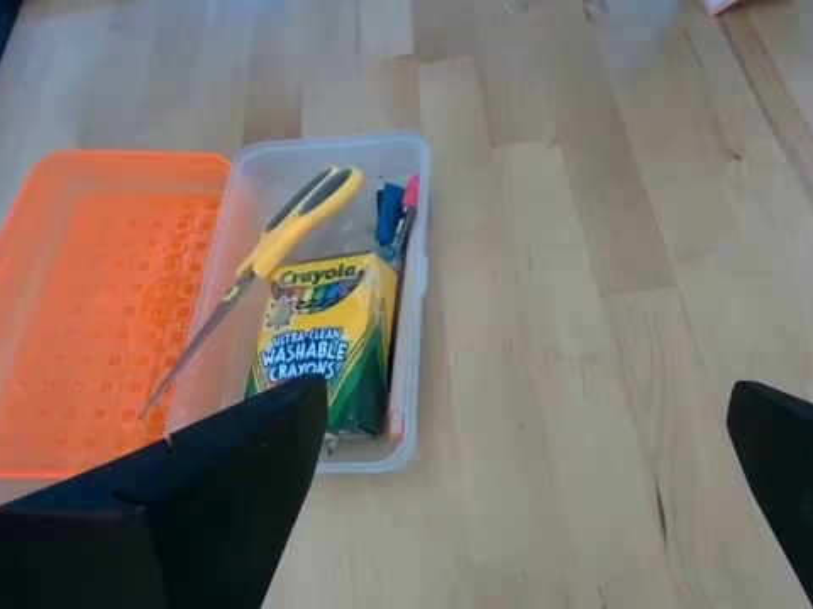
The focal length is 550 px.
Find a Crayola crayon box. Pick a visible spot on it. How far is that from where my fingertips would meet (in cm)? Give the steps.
Where the fingertips would meet: at (529, 406), depth ≈ 11.0 cm
Crayola crayon box: at (326, 332), depth ≈ 29.1 cm
Forward = object depth - fingertip depth = 29.1 - 11.0 = 18.1 cm
Right of the fingertips ≈ -9.1 cm
Down from the fingertips ≈ -0.7 cm
Total distance = √(forward² + right² + down²) = √(18.1² + (-9.1)² + (-0.7)²) = 20.3 cm
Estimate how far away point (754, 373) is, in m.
0.30
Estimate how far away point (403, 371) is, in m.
0.30
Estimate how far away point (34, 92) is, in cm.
47.9
